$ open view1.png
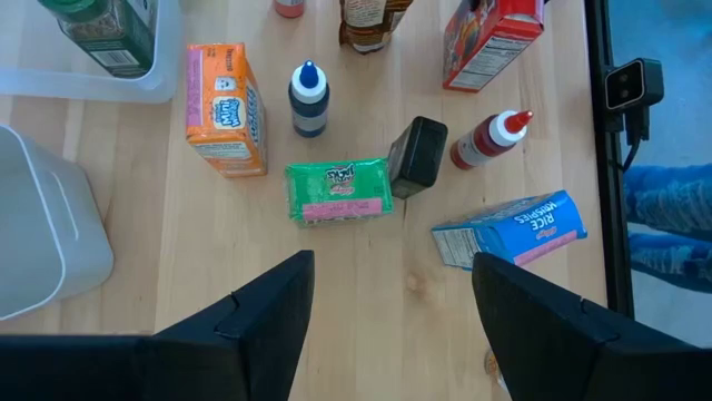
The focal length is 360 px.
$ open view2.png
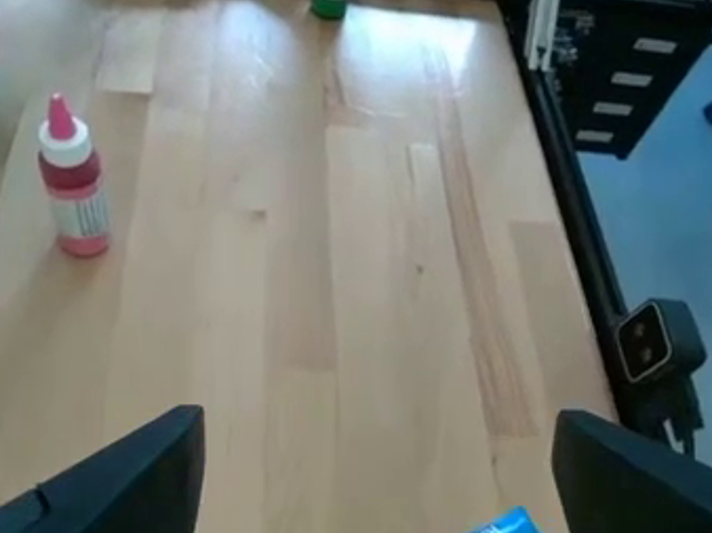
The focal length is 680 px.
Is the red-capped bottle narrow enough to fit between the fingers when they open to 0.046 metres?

Yep

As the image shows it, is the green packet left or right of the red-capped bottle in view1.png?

left

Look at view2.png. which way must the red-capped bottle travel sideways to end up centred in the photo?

right

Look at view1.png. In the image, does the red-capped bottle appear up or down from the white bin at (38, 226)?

up

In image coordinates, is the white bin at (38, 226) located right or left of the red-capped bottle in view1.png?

left

